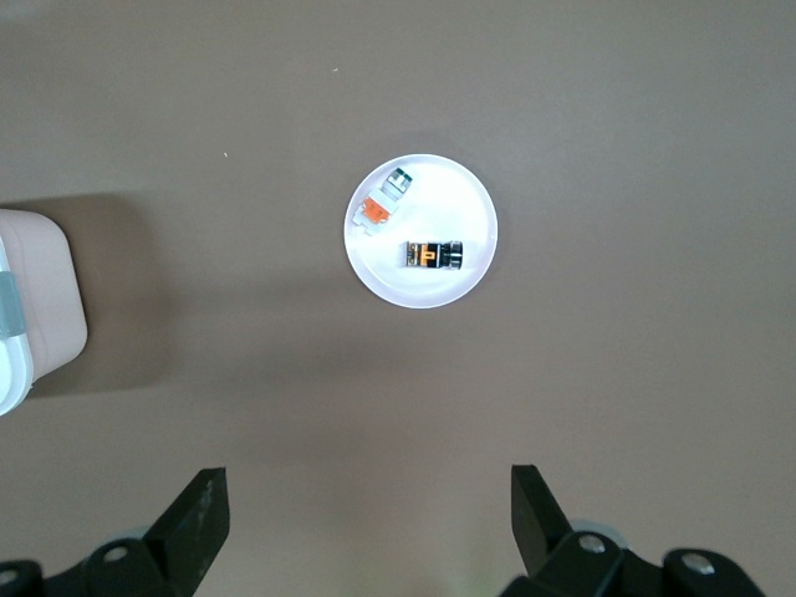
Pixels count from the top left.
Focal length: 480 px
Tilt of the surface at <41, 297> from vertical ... 11 deg
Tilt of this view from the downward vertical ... 10 deg
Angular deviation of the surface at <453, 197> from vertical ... 84 deg
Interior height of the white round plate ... 12 millimeters
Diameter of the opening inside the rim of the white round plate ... 173 millimeters
